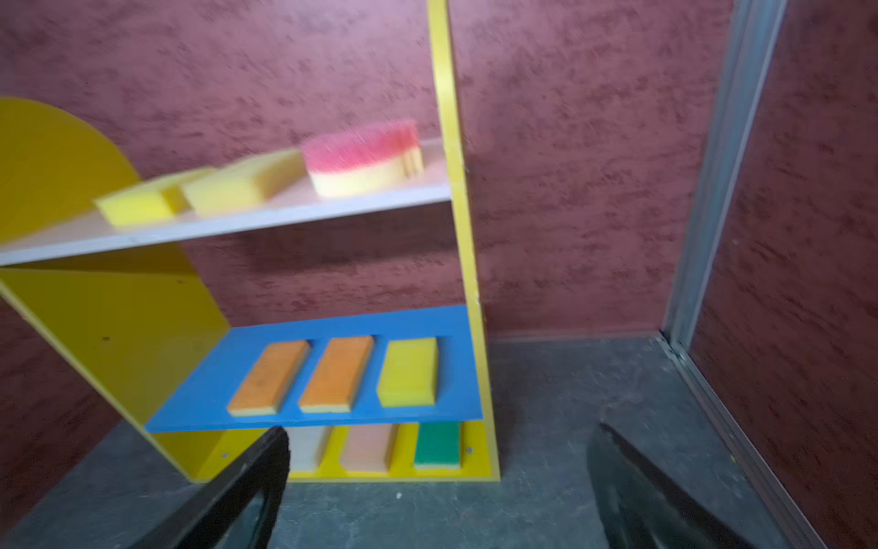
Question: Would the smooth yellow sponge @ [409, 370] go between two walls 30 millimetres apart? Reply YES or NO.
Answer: NO.

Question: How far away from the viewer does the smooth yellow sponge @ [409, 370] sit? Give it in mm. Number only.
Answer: 392

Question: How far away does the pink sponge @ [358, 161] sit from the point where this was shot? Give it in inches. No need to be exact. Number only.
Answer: 10

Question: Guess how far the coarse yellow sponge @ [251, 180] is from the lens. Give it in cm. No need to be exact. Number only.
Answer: 27

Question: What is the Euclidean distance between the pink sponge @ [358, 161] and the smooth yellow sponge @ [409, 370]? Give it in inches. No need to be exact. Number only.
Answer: 10

